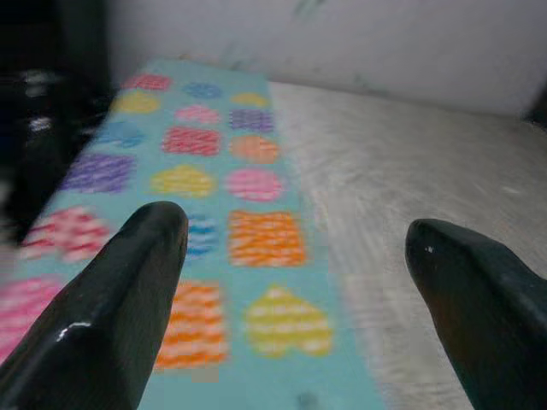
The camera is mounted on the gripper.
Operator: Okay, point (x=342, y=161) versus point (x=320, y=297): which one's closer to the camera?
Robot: Point (x=320, y=297).
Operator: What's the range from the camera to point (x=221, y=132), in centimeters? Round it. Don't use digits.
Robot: Ninety centimetres.
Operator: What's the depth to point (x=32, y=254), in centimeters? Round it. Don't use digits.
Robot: Forty-nine centimetres.
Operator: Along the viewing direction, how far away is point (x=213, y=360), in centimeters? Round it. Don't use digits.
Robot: Forty-two centimetres.
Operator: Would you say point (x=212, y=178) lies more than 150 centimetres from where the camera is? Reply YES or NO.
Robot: NO.
